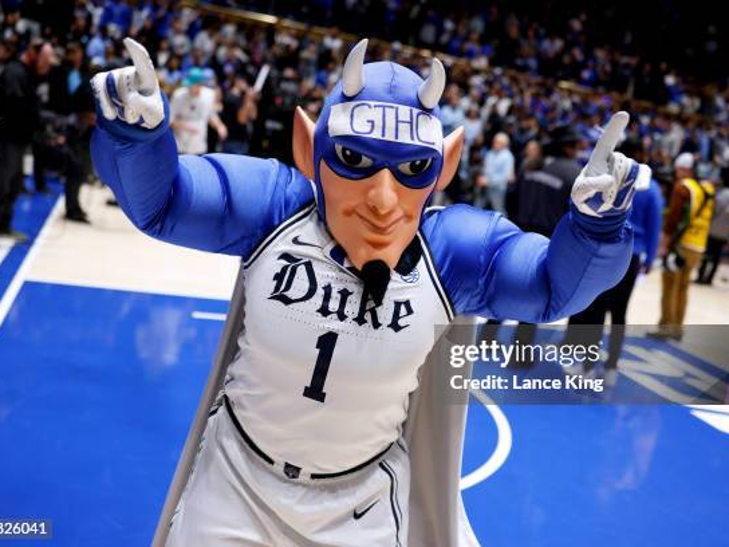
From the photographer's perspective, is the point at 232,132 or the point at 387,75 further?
the point at 232,132

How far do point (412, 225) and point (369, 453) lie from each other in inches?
26.6

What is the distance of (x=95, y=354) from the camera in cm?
601

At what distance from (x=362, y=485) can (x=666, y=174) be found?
14056 millimetres

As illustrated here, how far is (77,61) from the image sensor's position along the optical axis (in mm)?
10367

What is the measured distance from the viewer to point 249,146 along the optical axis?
39.3 ft

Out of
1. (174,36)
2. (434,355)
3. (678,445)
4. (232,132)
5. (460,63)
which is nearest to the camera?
(434,355)

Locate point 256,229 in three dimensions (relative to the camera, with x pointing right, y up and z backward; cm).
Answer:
(-31, 13, -251)

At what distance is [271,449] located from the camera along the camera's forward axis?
2442 mm

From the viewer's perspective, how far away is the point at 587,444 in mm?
5827

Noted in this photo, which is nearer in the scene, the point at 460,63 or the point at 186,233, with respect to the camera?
the point at 186,233

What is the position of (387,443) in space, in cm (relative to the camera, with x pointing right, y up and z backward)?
(7, -51, -257)

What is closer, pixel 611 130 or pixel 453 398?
pixel 611 130

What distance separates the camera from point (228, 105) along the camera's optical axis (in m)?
11.6

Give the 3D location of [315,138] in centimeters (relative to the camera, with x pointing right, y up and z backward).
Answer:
(-14, 39, -249)

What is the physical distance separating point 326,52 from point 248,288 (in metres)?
14.8

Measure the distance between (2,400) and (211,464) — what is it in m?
3.07

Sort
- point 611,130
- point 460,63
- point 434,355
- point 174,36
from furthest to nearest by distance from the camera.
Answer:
point 460,63
point 174,36
point 434,355
point 611,130

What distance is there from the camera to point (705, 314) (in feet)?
34.4

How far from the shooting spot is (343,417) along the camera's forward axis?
94.7 inches

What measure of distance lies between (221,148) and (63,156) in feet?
7.14

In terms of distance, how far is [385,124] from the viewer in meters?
2.38

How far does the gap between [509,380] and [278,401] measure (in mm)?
1688
